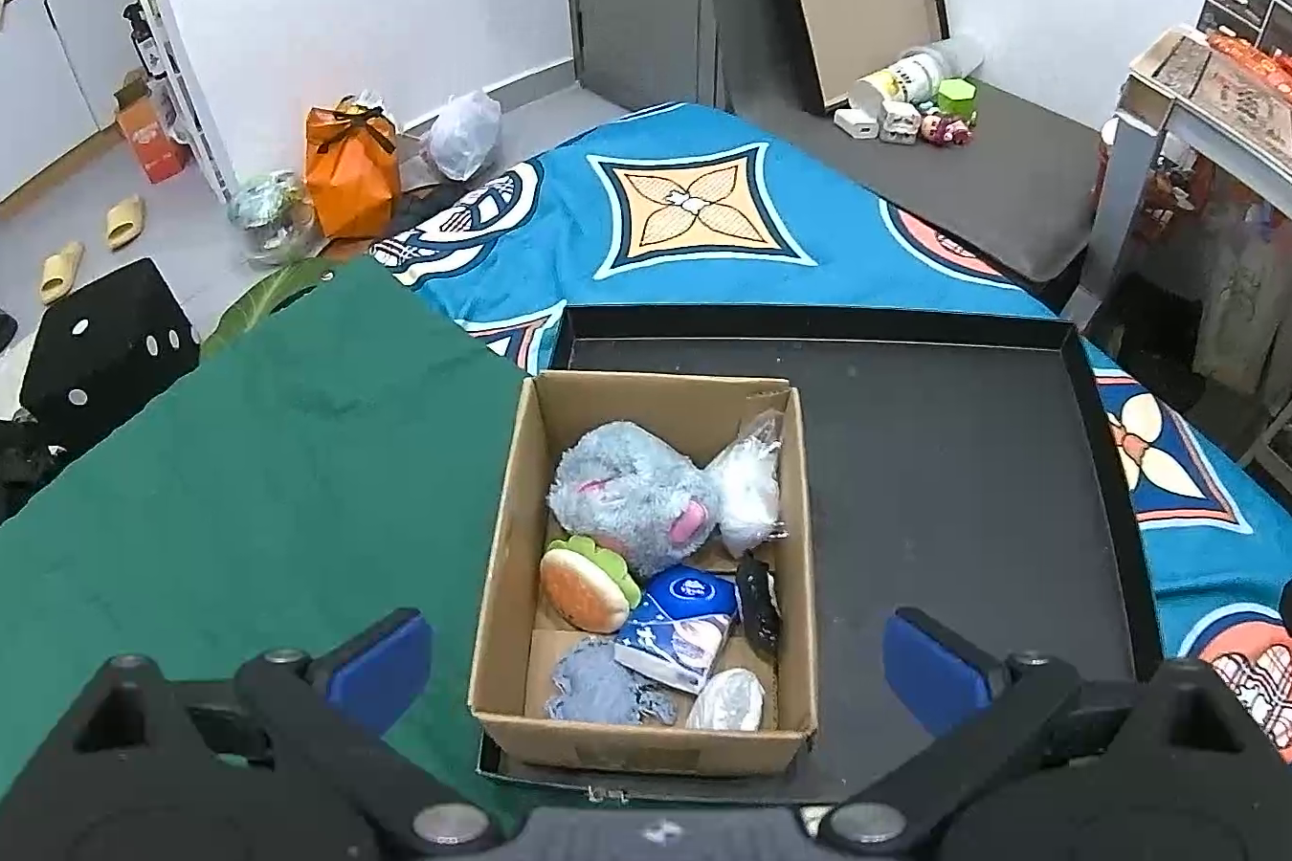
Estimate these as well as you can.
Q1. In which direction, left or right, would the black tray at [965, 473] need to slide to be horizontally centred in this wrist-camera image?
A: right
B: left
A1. B

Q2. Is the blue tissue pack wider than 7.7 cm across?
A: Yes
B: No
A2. B

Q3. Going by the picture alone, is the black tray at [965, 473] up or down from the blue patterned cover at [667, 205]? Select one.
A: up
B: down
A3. B

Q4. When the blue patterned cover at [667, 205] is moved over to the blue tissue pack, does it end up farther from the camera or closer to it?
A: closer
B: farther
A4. A

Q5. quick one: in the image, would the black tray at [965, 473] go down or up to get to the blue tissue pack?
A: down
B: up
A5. A

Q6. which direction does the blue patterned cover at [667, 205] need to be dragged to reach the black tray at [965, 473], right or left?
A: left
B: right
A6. B

